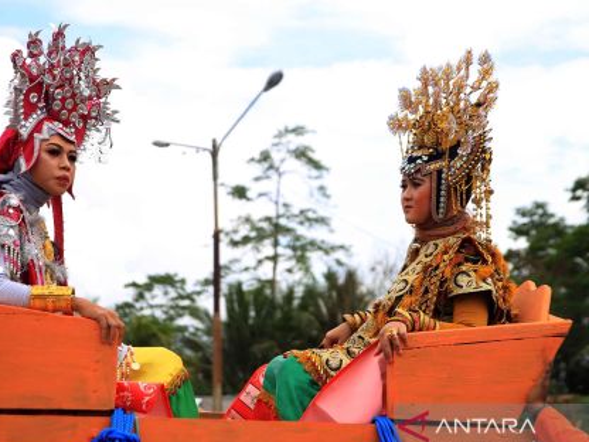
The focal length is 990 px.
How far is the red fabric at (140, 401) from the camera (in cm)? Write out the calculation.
Opposite edges: (114, 396), (169, 401)
True size ≈ 20.2 cm
Size in pixels = sqrt((169 - 114)^2 + (401 - 396)^2) = 55 px
Depth = focal length * true size / size in pixels = 990 * 20.2 / 55 = 363.6 cm
